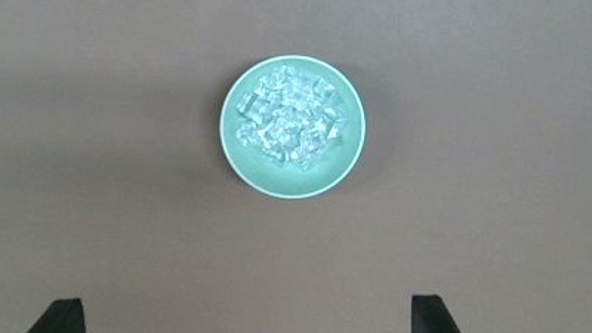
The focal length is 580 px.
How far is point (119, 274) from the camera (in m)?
0.61
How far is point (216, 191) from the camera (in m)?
0.60
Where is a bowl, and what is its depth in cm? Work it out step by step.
Pixel: (298, 184)
Opposite edges: (219, 127), (364, 127)
Span in pixels = 364 - 219 = 145 px
Physical span ≈ 14.2 cm
Depth = focal length * physical span / span in pixels = 580 * 14.2 / 145 = 56.8 cm
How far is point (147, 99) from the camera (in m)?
0.58
